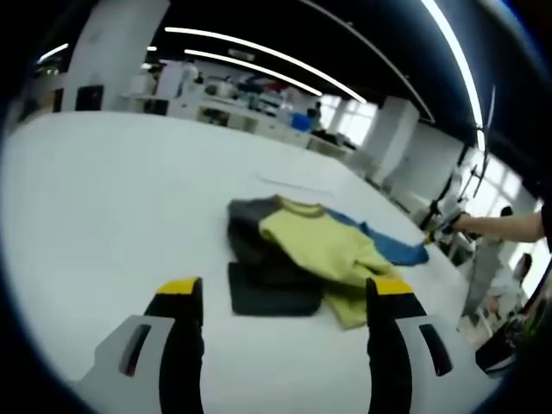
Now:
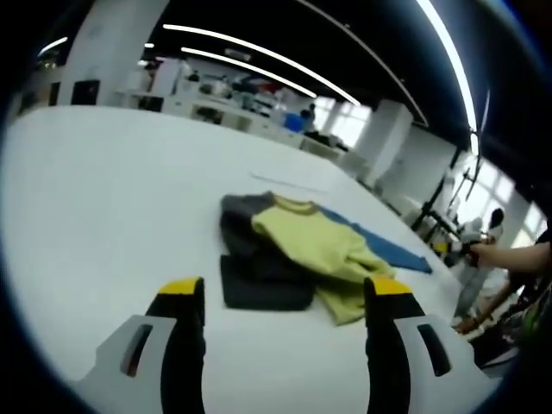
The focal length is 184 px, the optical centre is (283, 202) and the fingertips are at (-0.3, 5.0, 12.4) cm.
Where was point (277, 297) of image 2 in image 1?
[284, 304]
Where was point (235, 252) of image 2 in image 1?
[243, 259]
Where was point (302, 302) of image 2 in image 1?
[309, 307]
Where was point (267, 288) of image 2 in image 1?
[275, 294]
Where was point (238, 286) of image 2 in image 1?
[246, 293]
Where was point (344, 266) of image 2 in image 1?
[352, 271]
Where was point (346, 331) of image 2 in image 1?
[352, 335]
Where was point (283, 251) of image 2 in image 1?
[290, 257]
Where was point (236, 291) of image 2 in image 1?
[244, 298]
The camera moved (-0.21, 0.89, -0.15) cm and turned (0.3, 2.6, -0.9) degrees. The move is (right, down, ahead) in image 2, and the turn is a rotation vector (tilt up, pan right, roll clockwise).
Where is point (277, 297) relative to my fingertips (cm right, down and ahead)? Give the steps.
In image 1: (284, 304)
Lens distortion: too large to triangulate
Depth by eye ≈ 18.3 cm
Right of the camera ≈ -0.7 cm
Down from the camera ≈ 10.5 cm
From the fingertips = (right, down, depth) - fingertips = (-0.7, 10.5, 18.3) - (-0.3, 5.0, 12.4) = (-0.4, 5.5, 5.9) cm
Would closing now pinch that exact spot? no
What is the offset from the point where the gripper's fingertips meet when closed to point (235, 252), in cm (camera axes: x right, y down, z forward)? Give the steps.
In image 1: (243, 259)
Lens distortion: small
With the camera's turn undone = (243, 259) rotated by (-0.3, -2.6, 0.9) degrees = (233, 260)
Shift in y = 260 - 252 = 8 px, too small to triangulate
Depth by eye ≈ 21.0 cm
Right of the camera ≈ -5.7 cm
Down from the camera ≈ 6.0 cm
From the fingertips = (right, down, depth) - fingertips = (-5.7, 6.0, 21.0) - (-0.3, 5.0, 12.4) = (-5.4, 1.0, 8.6) cm
Would closing now pinch that exact spot? no
